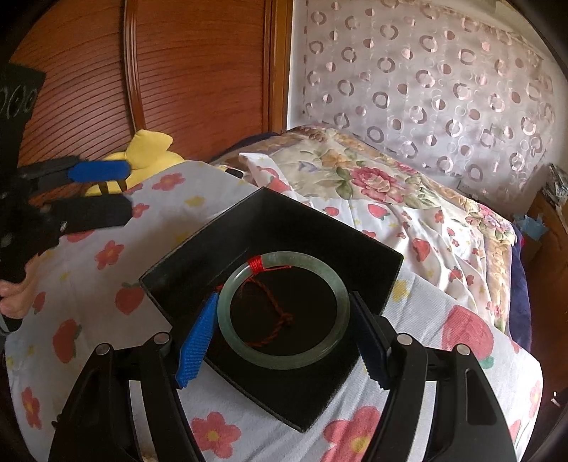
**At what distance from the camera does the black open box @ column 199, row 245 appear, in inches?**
The camera is separated from the black open box @ column 199, row 245 by 5.9 in.

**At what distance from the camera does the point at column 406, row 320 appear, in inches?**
The camera is separated from the point at column 406, row 320 by 6.3 in.

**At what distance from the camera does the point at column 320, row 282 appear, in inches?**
The camera is separated from the point at column 320, row 282 by 7.1 in.

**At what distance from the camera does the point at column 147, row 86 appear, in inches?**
The camera is separated from the point at column 147, row 86 by 20.4 in.

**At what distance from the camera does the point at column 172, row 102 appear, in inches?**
The camera is separated from the point at column 172, row 102 by 25.2 in.

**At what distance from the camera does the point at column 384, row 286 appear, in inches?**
The camera is separated from the point at column 384, row 286 by 4.9 in.

